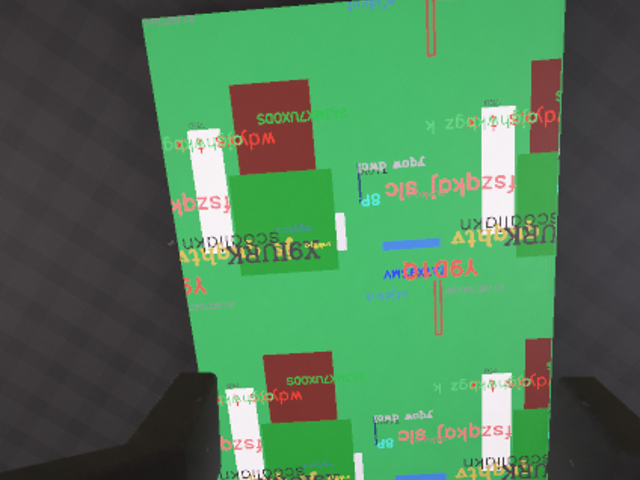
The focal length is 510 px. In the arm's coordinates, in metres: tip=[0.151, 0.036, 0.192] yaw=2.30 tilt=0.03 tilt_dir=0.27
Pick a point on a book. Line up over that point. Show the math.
Book: pixel (370, 242)
Spot straight below the gripper: (363, 251)
Error right in the image: about 0.003 m
Error up in the image: about 0.004 m
Image right, in the arm's axes = (cos(yaw), sin(yaw)) = (cos(2.30), sin(2.30)) = (-0.666, 0.746)
Image up, in the arm's axes = (-sin(yaw), cos(yaw)) = (-0.746, -0.666)
Move = error right * image right + error up * image up = 0.003 * (-0.666, 0.746) + 0.004 * (-0.746, -0.666) = (-0.005, 0.000) m
New position = tip + move = (0.151, 0.036) + (-0.005, 0.000) = (0.146, 0.036) m
Distance to move = sqrt((-0.005)^2 + 0.000^2) = 0.005 m
Lined up already (within 0.02 m)? 0.005 < 0.02, so yes
